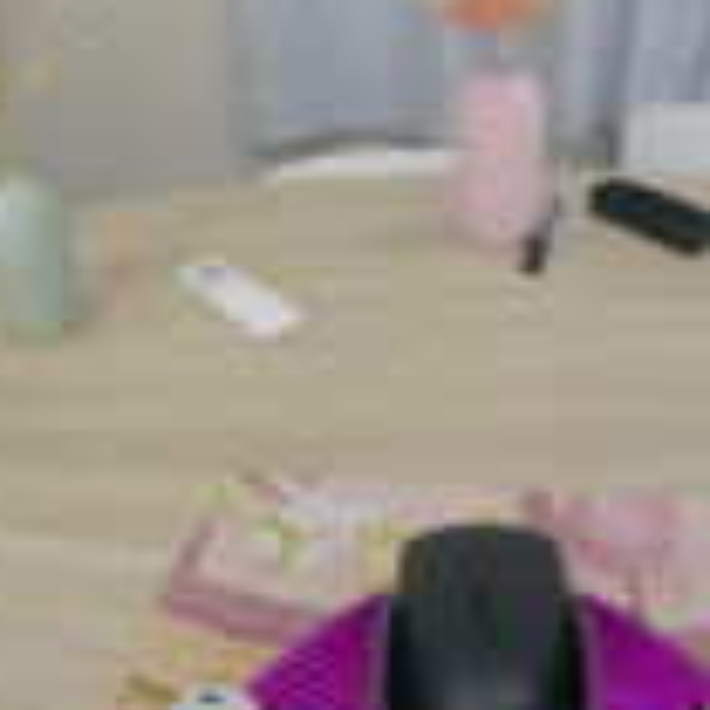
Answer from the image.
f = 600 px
**Question:** Of the two, the mouse at (474, 679) and pixel (522, 501), which is closest to the camera?
**Answer:** the mouse at (474, 679)

**Question:** Of the two, the green vase at (30, 256) and the counter at (146, 467), which is closest to the camera?
**Answer:** the counter

**Question:** Of the two, pixel (276, 201) and pixel (399, 317), which is closest to the camera?
**Answer:** pixel (399, 317)

**Question:** Of the two, the pink vase at (501, 146) and pixel (310, 98), which is closest to the camera?
**Answer:** the pink vase at (501, 146)

**Question:** Of the two, pixel (440, 92) and pixel (433, 283), which is closest to the camera?
**Answer:** pixel (433, 283)

**Question:** Given 40 cm, is pixel (78, 597) nearer the camera than that?
**Answer:** yep

